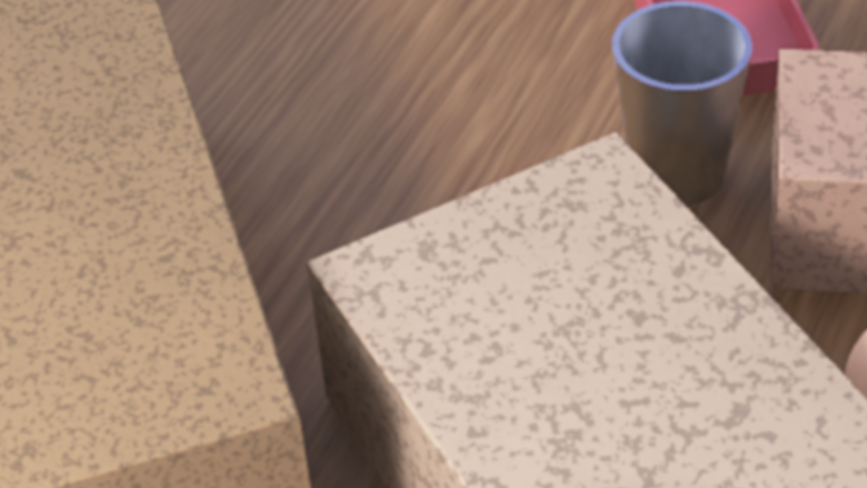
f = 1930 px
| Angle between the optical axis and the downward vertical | 45 degrees |
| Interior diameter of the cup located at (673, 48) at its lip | 1.7 inches |
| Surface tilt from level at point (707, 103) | 84 degrees |
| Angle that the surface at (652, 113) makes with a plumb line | 7 degrees |
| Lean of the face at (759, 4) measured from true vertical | 90 degrees |
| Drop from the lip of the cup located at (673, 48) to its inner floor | 2.0 inches |
